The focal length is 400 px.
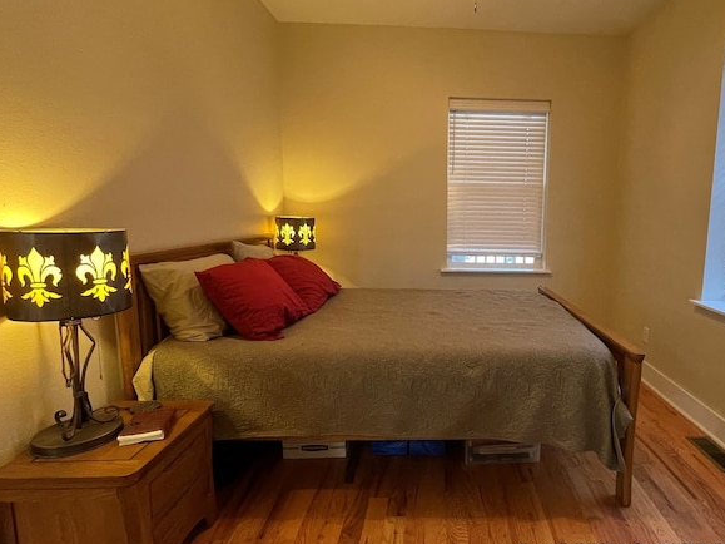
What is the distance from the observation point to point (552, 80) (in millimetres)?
3284

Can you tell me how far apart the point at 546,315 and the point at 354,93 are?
2.37 meters

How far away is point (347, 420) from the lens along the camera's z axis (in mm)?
1634

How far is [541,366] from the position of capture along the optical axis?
158 cm

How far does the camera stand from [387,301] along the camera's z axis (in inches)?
99.7

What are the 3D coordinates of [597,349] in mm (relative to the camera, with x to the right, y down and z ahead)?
(965, 315, 1616)

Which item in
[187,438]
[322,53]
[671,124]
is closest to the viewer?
[187,438]

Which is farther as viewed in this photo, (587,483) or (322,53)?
(322,53)

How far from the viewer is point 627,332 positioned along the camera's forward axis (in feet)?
10.4

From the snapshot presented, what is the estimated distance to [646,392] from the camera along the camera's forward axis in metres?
2.72

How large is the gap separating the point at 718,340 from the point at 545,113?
6.95 feet

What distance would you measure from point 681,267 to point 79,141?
3242 mm

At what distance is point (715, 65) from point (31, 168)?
3.28 meters

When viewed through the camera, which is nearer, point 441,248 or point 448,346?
point 448,346

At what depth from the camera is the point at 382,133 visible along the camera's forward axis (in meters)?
3.39

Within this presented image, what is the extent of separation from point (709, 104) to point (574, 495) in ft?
7.47

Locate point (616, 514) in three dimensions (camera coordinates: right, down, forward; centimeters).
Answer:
(105, 100, 164)

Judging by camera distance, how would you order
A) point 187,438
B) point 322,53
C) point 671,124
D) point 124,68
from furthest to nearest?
point 322,53, point 671,124, point 124,68, point 187,438

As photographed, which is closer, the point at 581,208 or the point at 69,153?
the point at 69,153

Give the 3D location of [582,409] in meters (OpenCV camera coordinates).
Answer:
(0.88, 0.55, 1.58)

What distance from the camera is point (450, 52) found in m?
3.26

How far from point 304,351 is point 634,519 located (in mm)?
1500

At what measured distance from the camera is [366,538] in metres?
1.55
